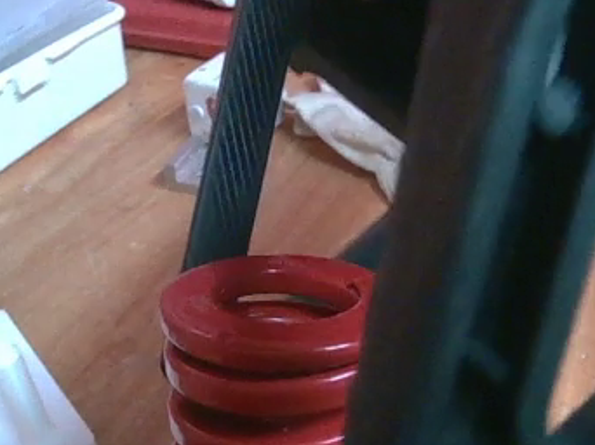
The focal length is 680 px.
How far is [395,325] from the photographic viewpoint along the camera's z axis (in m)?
0.042

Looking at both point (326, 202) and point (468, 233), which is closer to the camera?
point (468, 233)

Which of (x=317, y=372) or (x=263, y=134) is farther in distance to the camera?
(x=263, y=134)

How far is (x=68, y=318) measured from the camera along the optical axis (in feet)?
1.292

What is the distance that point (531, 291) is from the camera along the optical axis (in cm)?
4.2

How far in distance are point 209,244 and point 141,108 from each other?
0.522m

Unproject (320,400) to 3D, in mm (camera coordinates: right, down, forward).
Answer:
(2, 17, 65)

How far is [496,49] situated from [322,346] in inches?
1.39

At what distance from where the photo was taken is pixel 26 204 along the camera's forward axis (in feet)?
1.614

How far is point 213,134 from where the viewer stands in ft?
0.357

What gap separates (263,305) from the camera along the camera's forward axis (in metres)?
0.085

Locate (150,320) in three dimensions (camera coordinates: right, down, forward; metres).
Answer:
(-0.085, 0.057, 0.390)

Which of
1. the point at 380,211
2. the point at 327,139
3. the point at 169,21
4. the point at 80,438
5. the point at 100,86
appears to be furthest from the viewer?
the point at 169,21

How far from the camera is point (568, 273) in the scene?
0.134 feet

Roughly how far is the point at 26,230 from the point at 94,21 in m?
0.205

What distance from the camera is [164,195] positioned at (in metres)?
0.493

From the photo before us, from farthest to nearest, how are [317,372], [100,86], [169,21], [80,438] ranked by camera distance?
[169,21] > [100,86] > [80,438] > [317,372]

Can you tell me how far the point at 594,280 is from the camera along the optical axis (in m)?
0.399

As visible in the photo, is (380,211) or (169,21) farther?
(169,21)

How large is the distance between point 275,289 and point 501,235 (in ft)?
0.156

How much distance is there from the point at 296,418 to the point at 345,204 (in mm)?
410

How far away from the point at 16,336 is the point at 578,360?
0.299 meters

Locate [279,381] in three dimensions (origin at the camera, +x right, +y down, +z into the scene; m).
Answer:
(-0.002, 0.015, 0.064)
